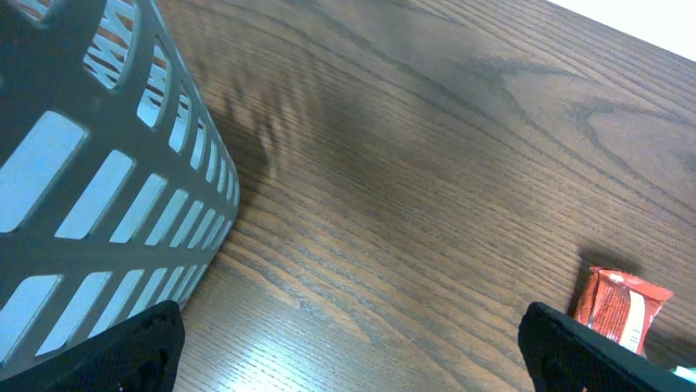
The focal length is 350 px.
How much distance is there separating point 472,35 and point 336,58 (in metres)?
0.127

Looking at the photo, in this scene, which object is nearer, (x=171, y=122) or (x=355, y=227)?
(x=171, y=122)

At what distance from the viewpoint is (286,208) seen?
10.94 inches

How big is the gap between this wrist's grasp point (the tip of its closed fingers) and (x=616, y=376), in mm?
59

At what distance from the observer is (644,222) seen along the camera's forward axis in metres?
0.292

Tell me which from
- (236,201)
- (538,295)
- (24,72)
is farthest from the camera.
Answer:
(538,295)

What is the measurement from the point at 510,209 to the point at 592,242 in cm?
7.2

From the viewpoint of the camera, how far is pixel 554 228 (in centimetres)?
28.8

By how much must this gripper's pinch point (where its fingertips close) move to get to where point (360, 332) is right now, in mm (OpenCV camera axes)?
(9, 67, 168)

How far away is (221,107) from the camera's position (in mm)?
292

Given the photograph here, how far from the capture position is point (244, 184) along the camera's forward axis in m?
0.280

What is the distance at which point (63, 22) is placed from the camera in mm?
75

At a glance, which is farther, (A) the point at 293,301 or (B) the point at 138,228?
(A) the point at 293,301

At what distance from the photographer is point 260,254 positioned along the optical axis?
0.270m

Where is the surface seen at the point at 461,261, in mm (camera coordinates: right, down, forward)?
(88, 51, 278)

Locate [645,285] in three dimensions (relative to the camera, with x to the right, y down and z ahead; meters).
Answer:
(0.213, 0.064, 0.252)

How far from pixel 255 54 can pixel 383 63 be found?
0.112 metres

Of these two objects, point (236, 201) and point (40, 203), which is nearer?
point (40, 203)

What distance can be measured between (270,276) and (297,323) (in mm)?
41

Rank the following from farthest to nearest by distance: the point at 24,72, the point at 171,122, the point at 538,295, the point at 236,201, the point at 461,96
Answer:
the point at 461,96 > the point at 538,295 > the point at 236,201 > the point at 171,122 > the point at 24,72

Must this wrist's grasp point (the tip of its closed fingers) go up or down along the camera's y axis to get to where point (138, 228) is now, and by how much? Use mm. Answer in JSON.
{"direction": "up", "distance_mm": 22}

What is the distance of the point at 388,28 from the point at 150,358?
31.2cm

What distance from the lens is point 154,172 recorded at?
0.129 meters

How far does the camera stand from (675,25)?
32.3 cm

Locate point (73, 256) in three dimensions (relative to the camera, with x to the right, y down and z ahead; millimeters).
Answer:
(-83, 18, 105)

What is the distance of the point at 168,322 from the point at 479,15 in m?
0.352

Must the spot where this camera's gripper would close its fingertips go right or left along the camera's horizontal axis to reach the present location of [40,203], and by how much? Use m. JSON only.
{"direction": "left", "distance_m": 0.075}
